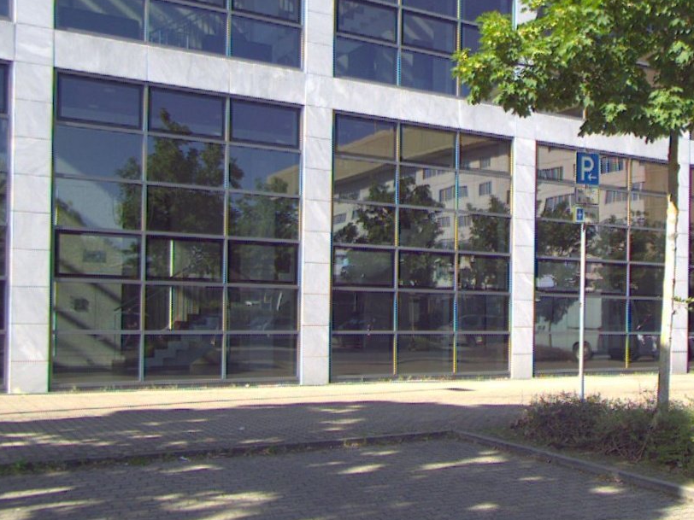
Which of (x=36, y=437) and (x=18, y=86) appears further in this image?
(x=18, y=86)

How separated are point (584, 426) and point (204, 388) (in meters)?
6.97

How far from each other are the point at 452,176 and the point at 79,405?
971cm

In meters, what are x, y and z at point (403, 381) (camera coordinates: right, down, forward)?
(1.09, 2.21, 15.78)

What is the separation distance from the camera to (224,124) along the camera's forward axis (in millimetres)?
15955

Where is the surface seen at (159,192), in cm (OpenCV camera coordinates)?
(-545, -186, 2512)

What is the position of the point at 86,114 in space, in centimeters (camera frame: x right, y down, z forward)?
(-444, -238, 1489)

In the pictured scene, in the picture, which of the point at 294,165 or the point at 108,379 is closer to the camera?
the point at 108,379

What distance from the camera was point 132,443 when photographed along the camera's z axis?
850 centimetres

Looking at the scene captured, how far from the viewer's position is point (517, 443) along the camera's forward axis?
895cm

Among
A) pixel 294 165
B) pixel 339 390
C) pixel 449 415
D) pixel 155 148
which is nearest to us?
pixel 449 415

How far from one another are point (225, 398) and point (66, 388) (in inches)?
122

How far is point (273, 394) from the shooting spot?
43.6 ft

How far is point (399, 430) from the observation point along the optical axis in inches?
386

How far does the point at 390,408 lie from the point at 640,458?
14.0 feet

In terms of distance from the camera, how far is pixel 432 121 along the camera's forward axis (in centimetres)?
1821

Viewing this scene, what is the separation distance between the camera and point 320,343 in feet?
54.8

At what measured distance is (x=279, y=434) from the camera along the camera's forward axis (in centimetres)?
925

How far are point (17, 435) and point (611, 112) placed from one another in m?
6.95

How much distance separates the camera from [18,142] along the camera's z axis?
14242 mm

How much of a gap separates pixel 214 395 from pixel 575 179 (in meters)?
6.21

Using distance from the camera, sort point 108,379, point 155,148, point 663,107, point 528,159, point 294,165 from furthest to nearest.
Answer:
point 155,148
point 528,159
point 294,165
point 108,379
point 663,107

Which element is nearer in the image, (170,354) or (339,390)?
(339,390)
